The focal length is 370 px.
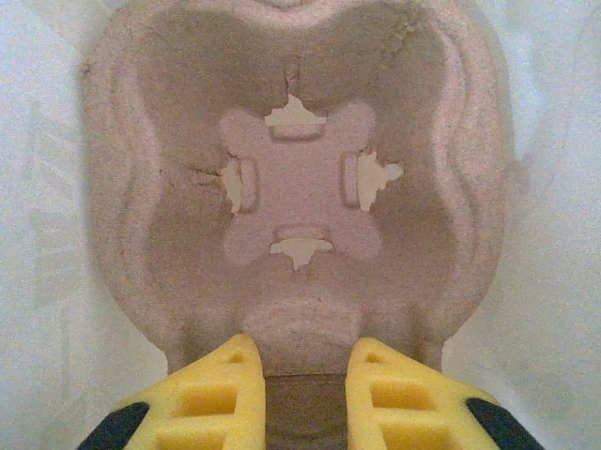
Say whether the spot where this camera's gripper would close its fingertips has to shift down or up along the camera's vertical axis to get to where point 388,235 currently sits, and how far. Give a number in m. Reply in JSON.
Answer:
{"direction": "up", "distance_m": 0.031}

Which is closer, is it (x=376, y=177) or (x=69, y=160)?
(x=69, y=160)

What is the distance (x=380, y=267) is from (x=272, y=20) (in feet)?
0.25

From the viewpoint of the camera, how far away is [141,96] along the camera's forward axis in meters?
0.10

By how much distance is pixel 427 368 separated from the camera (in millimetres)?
74

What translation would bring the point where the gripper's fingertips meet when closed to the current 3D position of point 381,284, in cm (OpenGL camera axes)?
(2.1, 1.8, -1.0)

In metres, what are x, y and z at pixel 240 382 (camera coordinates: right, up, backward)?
(-0.012, -0.030, -0.071)

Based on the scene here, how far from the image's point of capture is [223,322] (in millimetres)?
96

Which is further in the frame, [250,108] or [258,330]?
[250,108]

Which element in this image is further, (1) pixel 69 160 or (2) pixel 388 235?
(2) pixel 388 235

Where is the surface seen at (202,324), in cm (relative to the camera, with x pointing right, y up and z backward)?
(-2.6, -2.6, -9.7)

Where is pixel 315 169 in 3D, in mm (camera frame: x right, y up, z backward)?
(5, 19, -130)

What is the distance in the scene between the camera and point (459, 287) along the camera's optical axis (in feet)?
0.30

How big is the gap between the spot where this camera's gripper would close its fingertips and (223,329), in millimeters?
23

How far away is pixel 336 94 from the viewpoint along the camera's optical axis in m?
0.12

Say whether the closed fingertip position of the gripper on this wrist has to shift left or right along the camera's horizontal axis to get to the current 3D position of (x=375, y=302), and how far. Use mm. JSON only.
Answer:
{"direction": "right", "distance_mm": 17}

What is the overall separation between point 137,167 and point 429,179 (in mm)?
77

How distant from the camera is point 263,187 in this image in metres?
0.13

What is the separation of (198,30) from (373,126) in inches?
2.42

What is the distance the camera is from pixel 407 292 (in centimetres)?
9.8

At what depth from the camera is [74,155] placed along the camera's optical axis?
3.77 inches

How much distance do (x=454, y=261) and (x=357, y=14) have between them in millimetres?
67

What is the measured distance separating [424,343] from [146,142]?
88 mm

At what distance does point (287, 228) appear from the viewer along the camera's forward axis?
0.13 meters
